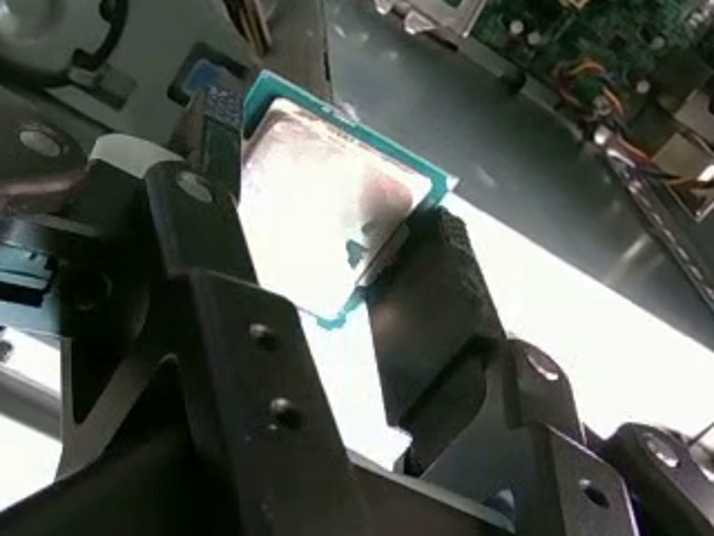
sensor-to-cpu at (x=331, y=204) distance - 148 millimeters.
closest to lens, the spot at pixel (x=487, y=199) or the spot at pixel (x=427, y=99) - The spot at pixel (x=487, y=199).
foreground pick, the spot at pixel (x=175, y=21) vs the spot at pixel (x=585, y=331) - The spot at pixel (x=585, y=331).
